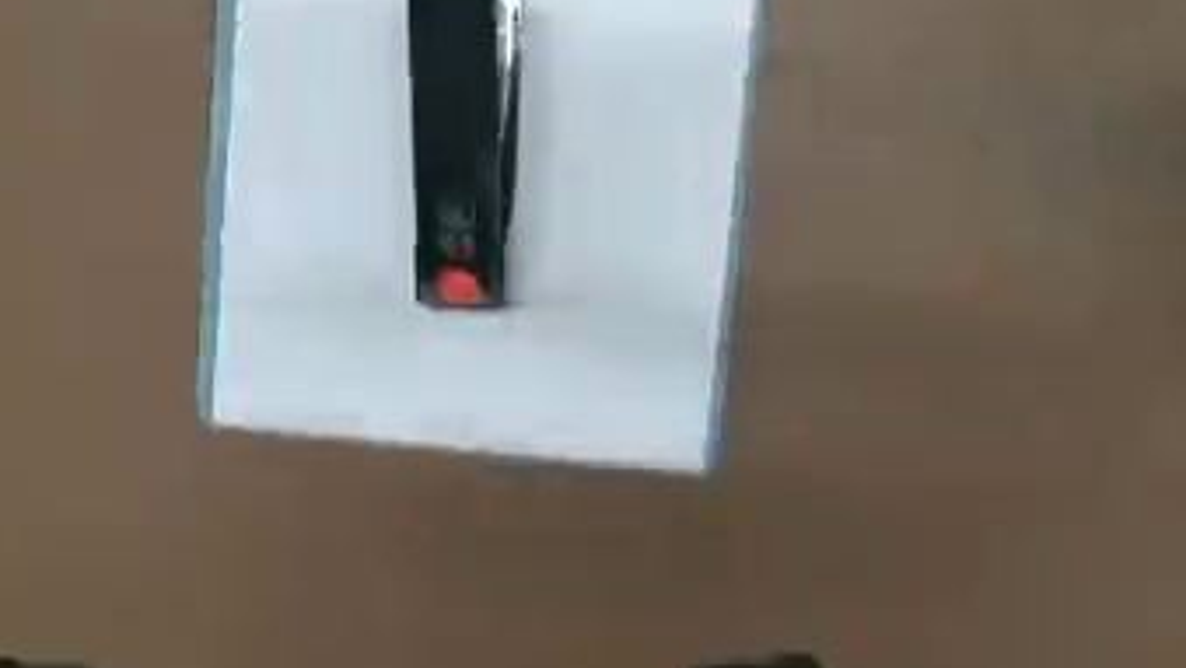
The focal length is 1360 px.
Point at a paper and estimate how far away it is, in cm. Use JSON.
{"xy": [334, 246], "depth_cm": 56.9}
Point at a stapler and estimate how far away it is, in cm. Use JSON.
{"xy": [460, 134], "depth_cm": 51.0}
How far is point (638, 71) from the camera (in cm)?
54.8
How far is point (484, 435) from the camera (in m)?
0.57
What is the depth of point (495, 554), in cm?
58.2
